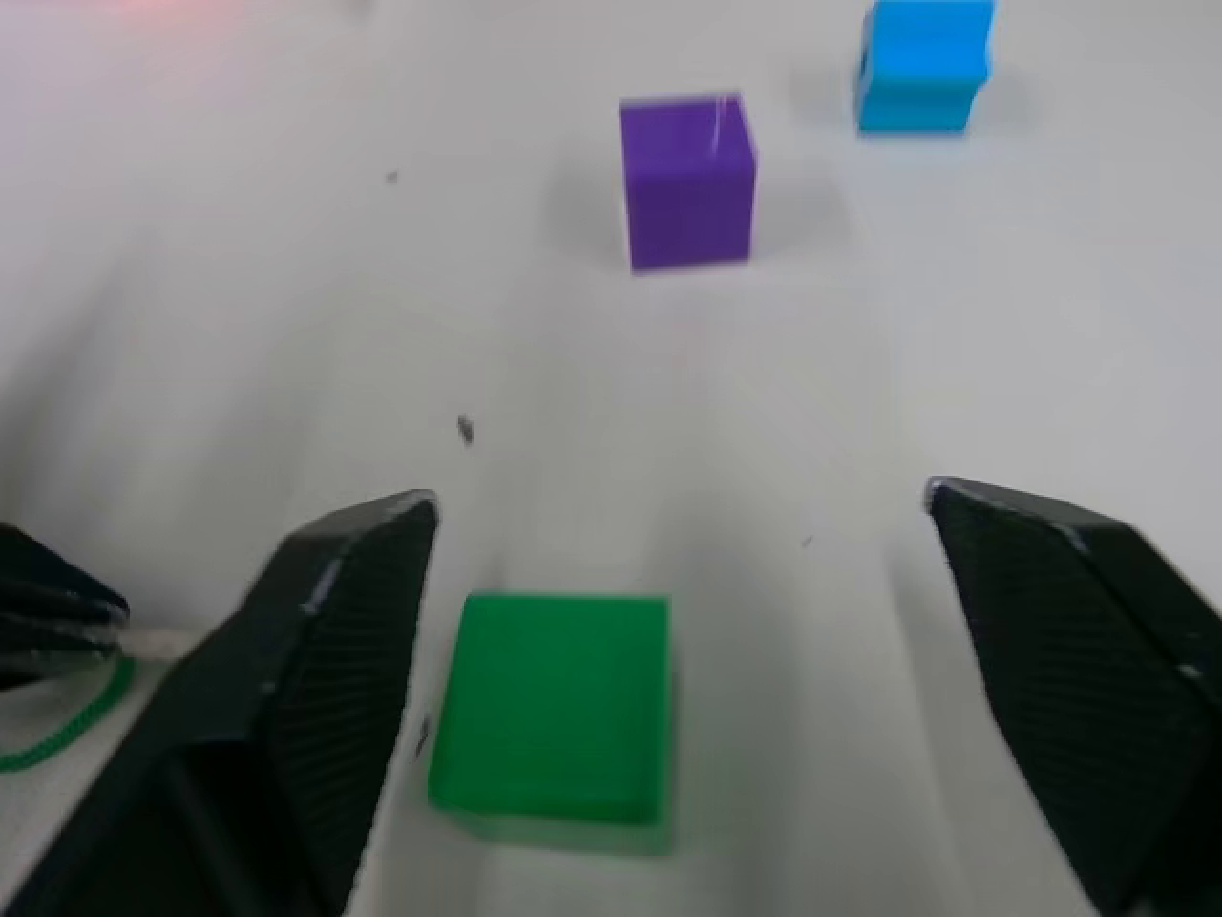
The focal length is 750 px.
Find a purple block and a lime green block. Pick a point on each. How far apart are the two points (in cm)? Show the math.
Purple block: pixel (690, 157), depth ≈ 16.3 cm
Lime green block: pixel (554, 734), depth ≈ 9.6 cm
Gap across the image ≈ 10.3 cm
Depth gap = 16.3 - 9.6 = 6.7 cm
Straight-line distance = √(gap across the image² + depth gap²) = √(10.3² + 6.7²) = 12.3 cm
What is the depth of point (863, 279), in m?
0.18
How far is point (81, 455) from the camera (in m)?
0.17
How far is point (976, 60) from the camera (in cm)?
18.6
